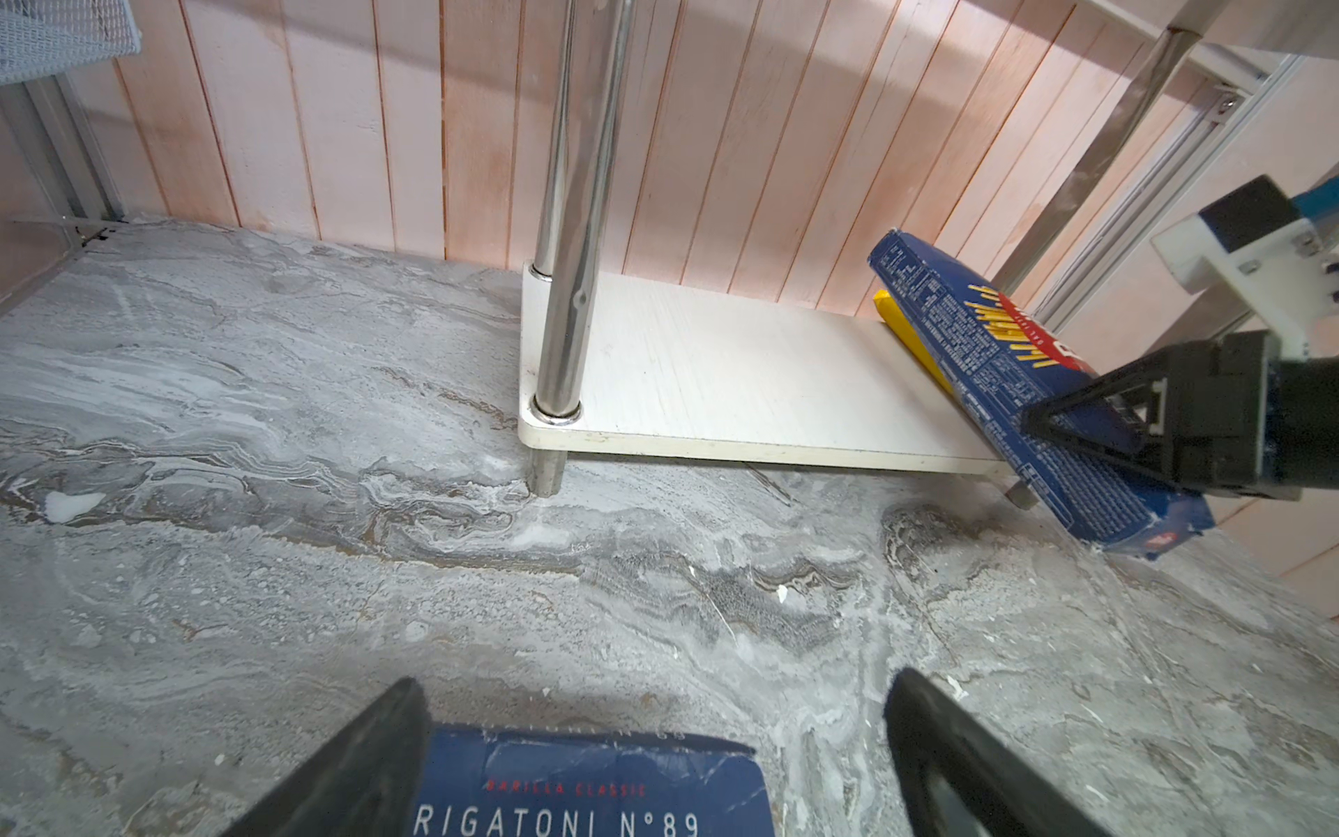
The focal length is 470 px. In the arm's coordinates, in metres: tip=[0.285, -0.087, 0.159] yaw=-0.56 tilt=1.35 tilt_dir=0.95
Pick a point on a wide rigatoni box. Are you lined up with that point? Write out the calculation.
Wide rigatoni box: pixel (595, 791)
Spot straight below the gripper: (587, 821)
Error right in the image: about 0.002 m
Error up in the image: about 0.008 m
Image right, in the arm's axes = (cos(yaw), sin(yaw)) = (cos(-0.56), sin(-0.56)) = (0.847, -0.531)
Image up, in the arm's axes = (-sin(yaw), cos(yaw)) = (0.531, 0.847)
Move = error right * image right + error up * image up = 0.002 * (0.847, -0.531) + 0.008 * (0.531, 0.847) = (0.006, 0.006) m
Target = tip + move = (0.285, -0.087) + (0.006, 0.006) = (0.291, -0.081) m
Distance to move = sqrt(0.006^2 + 0.006^2) = 0.008 m
Lined up (within 0.02 m)? 0.008 < 0.02, so yes
